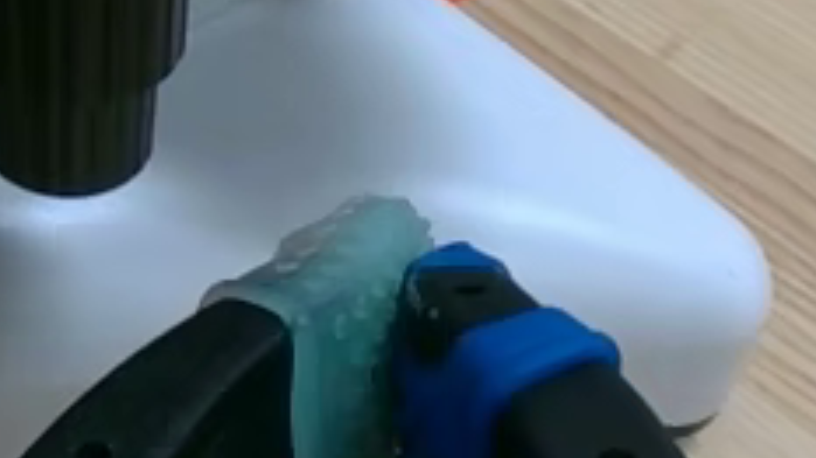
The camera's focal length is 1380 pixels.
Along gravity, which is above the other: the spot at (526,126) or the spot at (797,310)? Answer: The spot at (526,126)
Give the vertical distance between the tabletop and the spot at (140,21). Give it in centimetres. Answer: 11.3 centimeters
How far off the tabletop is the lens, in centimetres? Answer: 21.1 centimeters
